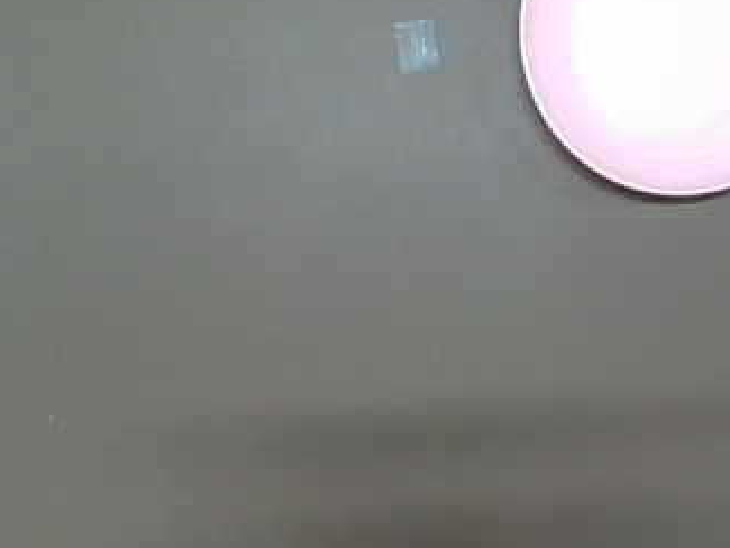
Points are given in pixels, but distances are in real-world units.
Q1. Now find how far point (106, 522) is from point (120, 212).
A1. 0.211 m

Q2. Now find how far point (365, 353) is from point (409, 272).
A2. 0.061 m

Q3. Now find how far point (93, 387) is from point (636, 416).
A3. 0.363 m

Q4. Range to point (106, 522)?
A4. It's 0.607 m away.

Q5. Depth of point (479, 295) from the viewer?
A5. It's roughly 0.564 m from the lens.

